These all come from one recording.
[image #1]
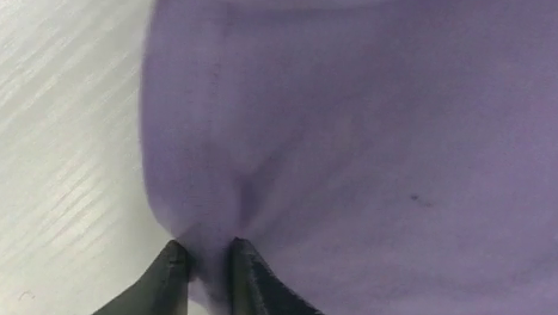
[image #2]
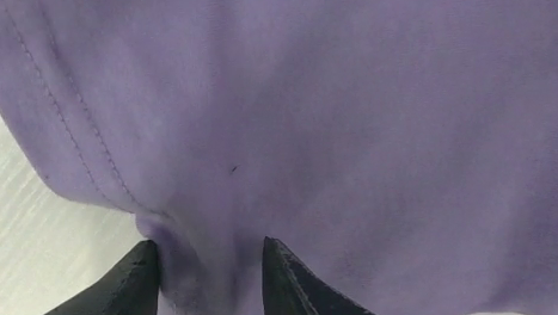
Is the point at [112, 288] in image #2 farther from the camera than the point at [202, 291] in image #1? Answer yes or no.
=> No.
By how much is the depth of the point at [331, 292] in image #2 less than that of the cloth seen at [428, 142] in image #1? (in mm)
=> 51 mm.
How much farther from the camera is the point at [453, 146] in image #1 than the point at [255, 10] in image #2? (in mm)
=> 20 mm.
